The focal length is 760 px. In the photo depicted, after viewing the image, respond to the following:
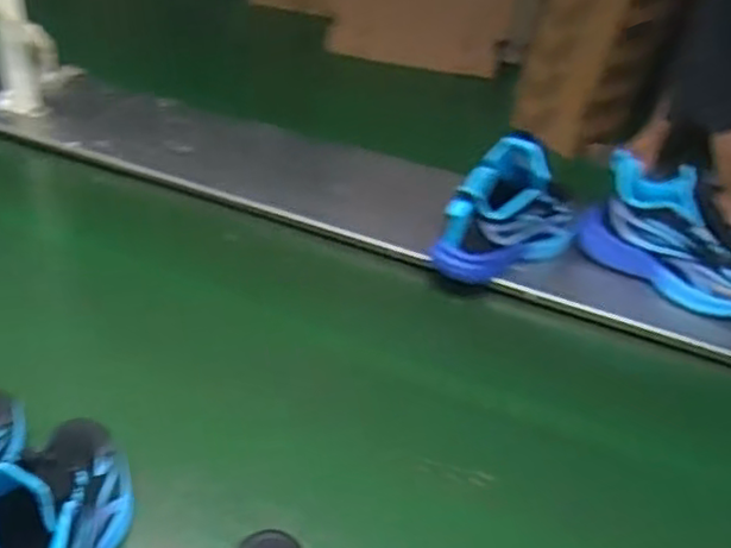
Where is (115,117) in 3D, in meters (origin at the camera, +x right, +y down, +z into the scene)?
(-0.424, -0.257, 1.276)

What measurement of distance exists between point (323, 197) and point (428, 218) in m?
0.159

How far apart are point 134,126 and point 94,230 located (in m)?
0.179

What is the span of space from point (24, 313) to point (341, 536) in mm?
629

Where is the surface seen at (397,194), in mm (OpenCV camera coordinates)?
(37, -109, 1180)

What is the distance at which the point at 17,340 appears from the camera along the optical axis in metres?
0.969

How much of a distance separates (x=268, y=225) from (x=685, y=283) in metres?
0.552

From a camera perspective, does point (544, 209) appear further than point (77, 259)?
No

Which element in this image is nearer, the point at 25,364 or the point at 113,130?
the point at 25,364

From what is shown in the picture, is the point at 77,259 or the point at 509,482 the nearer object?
the point at 509,482

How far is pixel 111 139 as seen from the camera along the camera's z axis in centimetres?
120.7

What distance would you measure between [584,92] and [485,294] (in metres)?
1.943

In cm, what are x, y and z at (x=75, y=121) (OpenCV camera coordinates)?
(-48.6, -24.8, 125.4)

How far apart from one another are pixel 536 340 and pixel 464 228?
0.164 metres

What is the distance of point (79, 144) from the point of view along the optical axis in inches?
46.19

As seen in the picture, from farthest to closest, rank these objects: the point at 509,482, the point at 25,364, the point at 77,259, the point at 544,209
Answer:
the point at 77,259
the point at 544,209
the point at 25,364
the point at 509,482

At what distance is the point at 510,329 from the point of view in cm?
98.8

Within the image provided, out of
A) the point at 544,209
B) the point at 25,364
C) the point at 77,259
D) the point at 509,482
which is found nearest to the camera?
the point at 509,482

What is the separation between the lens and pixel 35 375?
881 millimetres

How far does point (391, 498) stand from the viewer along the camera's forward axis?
0.734 meters

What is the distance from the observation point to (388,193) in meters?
1.182

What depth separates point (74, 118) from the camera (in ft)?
4.141

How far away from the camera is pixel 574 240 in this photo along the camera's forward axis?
3.553 ft
